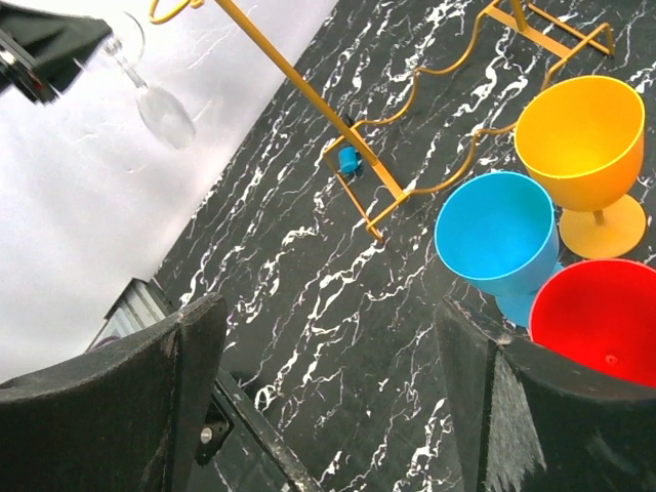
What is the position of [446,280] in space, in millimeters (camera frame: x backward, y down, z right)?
(-491, 38, 133)

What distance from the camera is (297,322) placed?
0.590m

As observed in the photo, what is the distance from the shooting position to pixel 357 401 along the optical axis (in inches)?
19.53

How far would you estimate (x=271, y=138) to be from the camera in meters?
0.781

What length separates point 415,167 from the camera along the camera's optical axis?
0.576 m

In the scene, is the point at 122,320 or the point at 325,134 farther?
the point at 122,320

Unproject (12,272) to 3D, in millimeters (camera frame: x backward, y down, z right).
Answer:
(-718, 41, -493)

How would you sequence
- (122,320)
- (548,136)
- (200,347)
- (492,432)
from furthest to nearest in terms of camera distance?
(122,320) > (548,136) > (200,347) > (492,432)

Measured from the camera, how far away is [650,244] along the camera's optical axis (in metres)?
0.387

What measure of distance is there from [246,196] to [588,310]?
57.3 centimetres

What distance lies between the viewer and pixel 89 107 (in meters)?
0.685

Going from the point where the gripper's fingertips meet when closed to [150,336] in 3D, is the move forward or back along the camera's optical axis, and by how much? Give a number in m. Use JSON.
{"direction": "back", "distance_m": 0.047}

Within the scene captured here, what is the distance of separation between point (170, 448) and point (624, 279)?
27.2cm

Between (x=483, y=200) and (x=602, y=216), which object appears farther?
(x=602, y=216)

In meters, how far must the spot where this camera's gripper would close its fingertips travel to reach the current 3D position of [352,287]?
0.415

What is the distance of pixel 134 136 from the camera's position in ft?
2.433

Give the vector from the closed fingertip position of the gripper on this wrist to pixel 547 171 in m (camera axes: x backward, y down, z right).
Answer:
(-0.202, -0.080, 0.179)

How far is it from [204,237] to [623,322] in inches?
25.36

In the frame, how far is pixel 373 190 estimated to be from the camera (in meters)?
0.603

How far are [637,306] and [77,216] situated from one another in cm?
77.0

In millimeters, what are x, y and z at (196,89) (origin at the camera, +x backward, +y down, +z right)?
(-769, -266, -223)

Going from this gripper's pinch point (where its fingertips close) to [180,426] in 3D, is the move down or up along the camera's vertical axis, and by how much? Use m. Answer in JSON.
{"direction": "down", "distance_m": 0.026}

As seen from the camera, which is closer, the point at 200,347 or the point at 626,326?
the point at 200,347

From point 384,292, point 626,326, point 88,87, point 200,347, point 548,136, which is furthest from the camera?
point 88,87

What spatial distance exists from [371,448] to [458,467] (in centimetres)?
9.6

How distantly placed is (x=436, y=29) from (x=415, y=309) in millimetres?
428

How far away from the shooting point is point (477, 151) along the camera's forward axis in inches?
20.96
